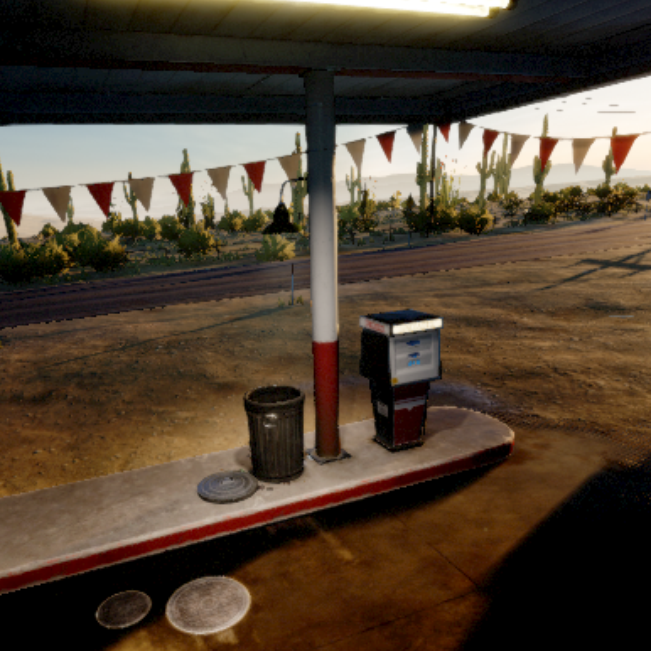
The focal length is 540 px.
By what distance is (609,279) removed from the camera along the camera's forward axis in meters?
16.8

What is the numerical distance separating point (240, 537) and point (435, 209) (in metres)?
36.0

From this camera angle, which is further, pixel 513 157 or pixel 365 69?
pixel 513 157

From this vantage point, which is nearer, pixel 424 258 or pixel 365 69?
pixel 365 69

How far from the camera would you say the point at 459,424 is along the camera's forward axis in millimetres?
7041

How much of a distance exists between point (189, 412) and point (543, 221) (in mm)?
34371

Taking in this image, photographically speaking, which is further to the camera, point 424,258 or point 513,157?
point 424,258

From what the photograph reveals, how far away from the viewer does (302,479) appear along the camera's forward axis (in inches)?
220

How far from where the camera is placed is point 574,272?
18273 millimetres

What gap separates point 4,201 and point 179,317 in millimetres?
7941

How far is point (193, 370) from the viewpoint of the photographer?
9798 millimetres

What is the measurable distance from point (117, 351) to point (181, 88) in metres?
6.17

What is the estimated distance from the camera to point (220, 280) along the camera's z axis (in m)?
20.1

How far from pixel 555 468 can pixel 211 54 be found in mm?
5446

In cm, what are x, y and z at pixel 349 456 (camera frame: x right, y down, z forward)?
(27, 153, 609)

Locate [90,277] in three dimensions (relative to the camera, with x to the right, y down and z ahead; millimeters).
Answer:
(-10478, -2010, 23669)

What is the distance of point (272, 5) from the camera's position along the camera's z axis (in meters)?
4.25

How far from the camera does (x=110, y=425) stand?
7.53 m

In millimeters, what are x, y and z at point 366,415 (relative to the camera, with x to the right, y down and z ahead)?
(594, 1380, 7952)

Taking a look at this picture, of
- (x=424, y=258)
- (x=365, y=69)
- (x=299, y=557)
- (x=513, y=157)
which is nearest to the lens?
(x=299, y=557)

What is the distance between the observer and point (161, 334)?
40.4 feet

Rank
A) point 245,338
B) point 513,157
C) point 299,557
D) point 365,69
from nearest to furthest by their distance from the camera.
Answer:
point 299,557, point 365,69, point 513,157, point 245,338

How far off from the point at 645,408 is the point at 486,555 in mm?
4542
